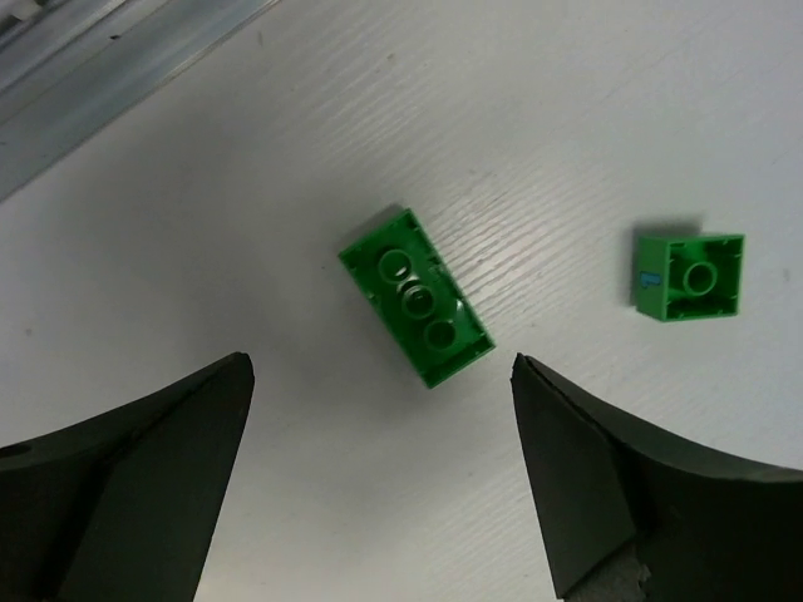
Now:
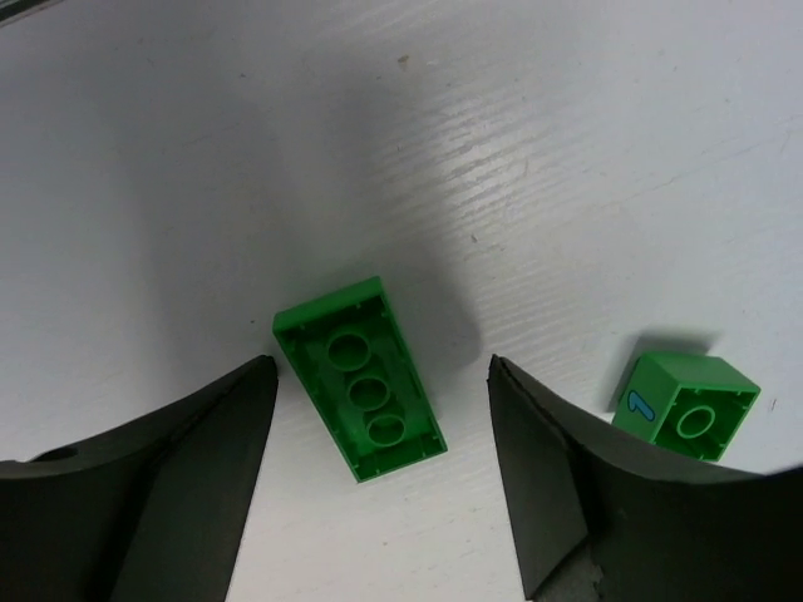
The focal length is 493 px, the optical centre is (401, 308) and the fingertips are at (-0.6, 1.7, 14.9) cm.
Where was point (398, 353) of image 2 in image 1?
[435, 262]
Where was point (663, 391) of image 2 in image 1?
[660, 256]
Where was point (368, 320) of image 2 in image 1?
[405, 236]
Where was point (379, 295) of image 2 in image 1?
[409, 214]
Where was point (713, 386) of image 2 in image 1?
[700, 239]
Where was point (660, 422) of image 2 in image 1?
[666, 281]
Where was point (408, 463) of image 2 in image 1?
[465, 363]
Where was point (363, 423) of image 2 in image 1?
[421, 330]
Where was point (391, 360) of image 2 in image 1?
[431, 270]
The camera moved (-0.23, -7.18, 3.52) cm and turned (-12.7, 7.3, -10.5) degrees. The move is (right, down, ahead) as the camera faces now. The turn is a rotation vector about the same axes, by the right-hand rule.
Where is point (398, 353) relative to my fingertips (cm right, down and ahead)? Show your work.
Same point in image 1: (435, 262)
Lens distortion: small
Without the rotation = (435, 262) rotated by (12.7, -7.3, 10.5) degrees = (391, 150)
Disparity in y = 150 - 353 = -203 px
Pixels from centre = 150 - 308 = -158 px
Depth = (focal length × move down - pixels from centre × move ahead) / disparity = (493 × (-7.18) - (-158) × 3.52) / (-203) = (-3539.74 - (-556.16)) / (-203) = -2983.58 / (-203) = 14.7 cm
Right of the camera = (x - centre x) × depth / focal length = (398 - 401) × 14.7 / 493 = -0.1 cm
Down from the camera = (y - centre y) × depth / focal length = (353 - 308) × 14.7 / 493 = 1.3 cm
From the fingertips = (right, down, depth) - fingertips = (-0.1, 1.3, 14.7) - (-0.6, 1.7, 14.9) = (0.5, -0.4, -0.2) cm
Would the fingertips close on that exact spot? yes
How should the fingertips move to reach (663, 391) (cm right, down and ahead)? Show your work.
Same point in image 1: (660, 256)
Lens distortion: small
Without the rotation = (660, 256) rotated by (12.7, -7.3, 10.5) degrees = (607, 191)
Disparity in y = 191 - 391 = -200 px
Pixels from centre = 191 - 308 = -117 px
Depth = (focal length × move down - pixels from centre × move ahead) / disparity = (493 × (-7.18) - (-117) × 3.52) / (-200) = (-3539.74 - (-411.84)) / (-200) = -3127.9 / (-200) = 15.6 cm
Right of the camera = (x - centre x) × depth / focal length = (663 - 401) × 15.6 / 493 = 8.3 cm
Down from the camera = (y - centre y) × depth / focal length = (391 - 308) × 15.6 / 493 = 2.6 cm
From the fingertips = (right, down, depth) - fingertips = (8.3, 2.6, 15.6) - (-0.6, 1.7, 14.9) = (8.9, 0.9, 0.7) cm
Would the fingertips close on that exact spot? no
